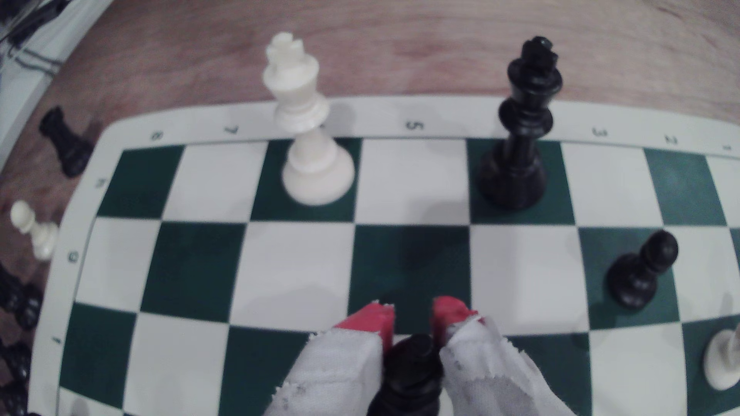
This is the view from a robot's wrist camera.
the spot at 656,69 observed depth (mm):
197
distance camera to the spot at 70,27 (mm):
280
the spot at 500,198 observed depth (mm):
155
